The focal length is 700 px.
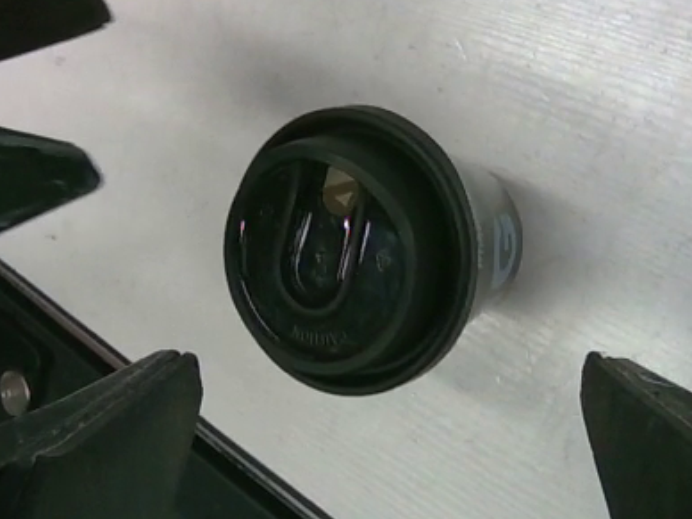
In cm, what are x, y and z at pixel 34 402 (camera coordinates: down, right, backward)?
(9.0, -19.7, -45.9)

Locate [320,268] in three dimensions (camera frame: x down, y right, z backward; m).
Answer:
(0.003, -0.007, -0.213)

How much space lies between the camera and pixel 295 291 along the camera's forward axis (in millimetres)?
218

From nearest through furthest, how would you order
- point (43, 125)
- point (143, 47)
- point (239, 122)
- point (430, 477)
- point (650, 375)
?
1. point (650, 375)
2. point (430, 477)
3. point (239, 122)
4. point (143, 47)
5. point (43, 125)

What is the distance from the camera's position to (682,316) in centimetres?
25.4

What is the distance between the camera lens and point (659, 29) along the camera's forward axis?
24.9 centimetres

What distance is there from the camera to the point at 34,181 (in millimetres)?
173

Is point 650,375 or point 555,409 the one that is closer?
point 650,375

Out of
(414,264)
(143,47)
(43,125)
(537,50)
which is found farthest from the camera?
(43,125)

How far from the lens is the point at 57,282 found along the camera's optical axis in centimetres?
44.7

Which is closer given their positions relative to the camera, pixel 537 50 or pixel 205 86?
pixel 537 50

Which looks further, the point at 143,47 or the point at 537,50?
the point at 143,47

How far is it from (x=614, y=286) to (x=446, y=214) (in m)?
0.10

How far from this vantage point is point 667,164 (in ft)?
0.83

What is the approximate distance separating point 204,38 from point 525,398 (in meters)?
0.24

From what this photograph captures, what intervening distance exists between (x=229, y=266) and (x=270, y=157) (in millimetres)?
40

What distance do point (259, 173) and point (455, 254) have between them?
0.07m

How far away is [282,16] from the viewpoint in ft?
1.11

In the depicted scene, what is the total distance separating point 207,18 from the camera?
1.195 feet

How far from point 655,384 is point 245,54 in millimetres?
289

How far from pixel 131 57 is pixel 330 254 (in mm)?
245

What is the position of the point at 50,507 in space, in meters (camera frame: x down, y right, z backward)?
(0.030, -0.036, -0.089)

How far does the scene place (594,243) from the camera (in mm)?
269
